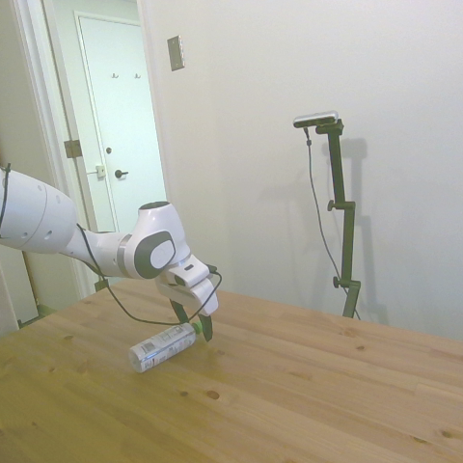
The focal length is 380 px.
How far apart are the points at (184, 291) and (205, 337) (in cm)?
12.6
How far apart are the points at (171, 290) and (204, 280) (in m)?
0.121
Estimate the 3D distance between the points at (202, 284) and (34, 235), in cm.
37.7
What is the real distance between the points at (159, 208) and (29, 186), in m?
0.292
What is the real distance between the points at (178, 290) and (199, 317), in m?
0.077
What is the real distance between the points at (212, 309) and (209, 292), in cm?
3.7
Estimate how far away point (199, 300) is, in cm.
80.2
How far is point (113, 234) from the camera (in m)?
0.799
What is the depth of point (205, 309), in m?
0.808
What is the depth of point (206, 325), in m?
0.875
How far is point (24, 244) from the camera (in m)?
0.549
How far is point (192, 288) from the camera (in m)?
0.801
